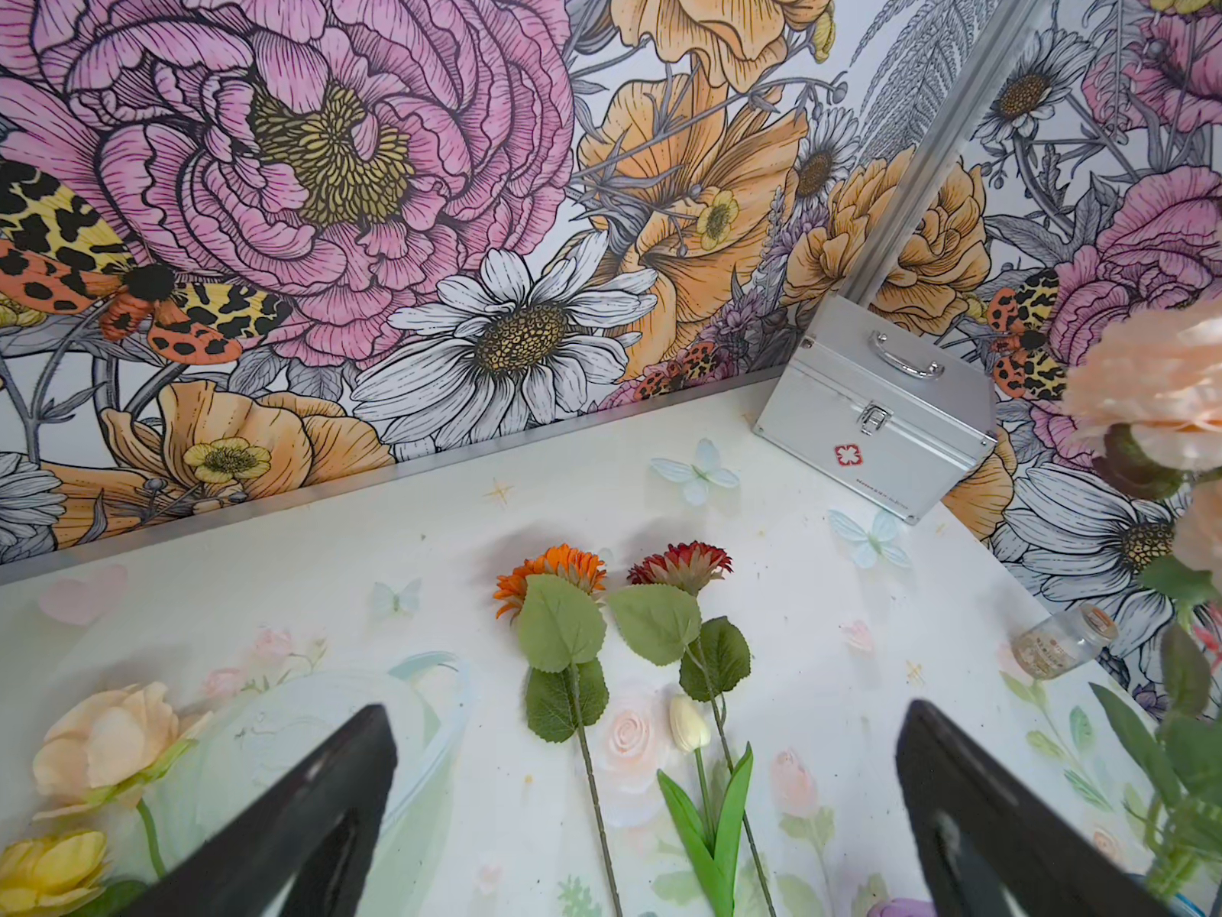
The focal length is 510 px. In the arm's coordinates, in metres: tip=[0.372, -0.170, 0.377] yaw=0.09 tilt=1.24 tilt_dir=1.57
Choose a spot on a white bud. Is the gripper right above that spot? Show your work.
White bud: pixel (690, 730)
Where the gripper would land: (514, 900)
Gap right in the image ≈ 0.126 m
Gap up in the image ≈ 0.103 m
Image right, in the arm's axes = (cos(yaw), sin(yaw)) = (cos(0.09), sin(0.09)) = (0.996, 0.090)
Image up, in the arm's axes = (-sin(yaw), cos(yaw)) = (-0.090, 0.996)
Move = gap right * image right + gap up * image up = 0.126 * (0.996, 0.090) + 0.103 * (-0.090, 0.996) = (0.116, 0.114) m
New position = tip + move = (0.372, -0.170) + (0.116, 0.114) = (0.488, -0.056) m
Distance to move = sqrt(0.116^2 + 0.114^2) = 0.163 m
Lined up (within 0.02 m)? 0.163 >= 0.02, so no
